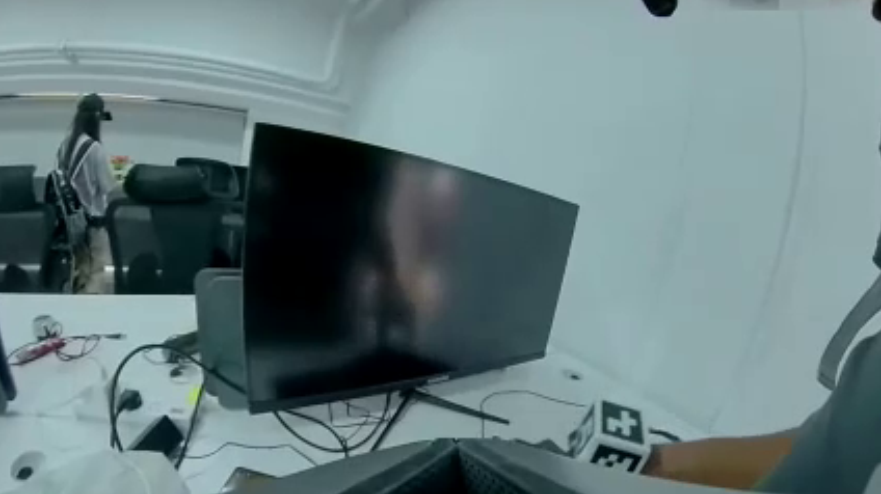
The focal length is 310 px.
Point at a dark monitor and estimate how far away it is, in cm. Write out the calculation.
Location: (393, 277)
Edges: (385, 390), (418, 156)
Span in pixels = √((418 − 385)² + (390 − 156)²) = 236 px
Real span ≈ 36.1 cm
Depth = focal length × real span / span in pixels = 310 × 36.1 / 236 = 47.4 cm
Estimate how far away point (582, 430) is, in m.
0.34
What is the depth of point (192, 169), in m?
1.16
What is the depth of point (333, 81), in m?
2.56
